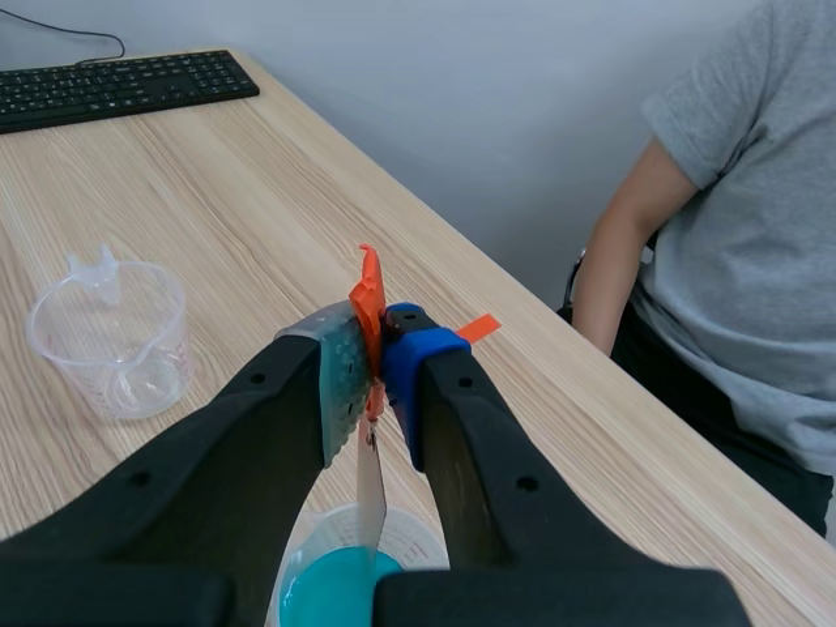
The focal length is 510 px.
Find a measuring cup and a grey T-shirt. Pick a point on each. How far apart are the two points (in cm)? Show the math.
Measuring cup: pixel (109, 323), depth ≈ 39.0 cm
Grey T-shirt: pixel (736, 290), depth ≈ 64.1 cm
Difference across the image ≈ 63.8 cm
Depth difference = 64.1 − 39.0 = 25.1 cm
Total distance = √(difference across the image² + depth difference²) = √(63.8² + 25.1²) = 68.6 cm
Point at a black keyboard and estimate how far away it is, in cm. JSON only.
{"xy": [68, 94], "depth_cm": 62.1}
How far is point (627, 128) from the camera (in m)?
0.88
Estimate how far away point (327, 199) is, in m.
0.60
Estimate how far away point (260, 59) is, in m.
0.82
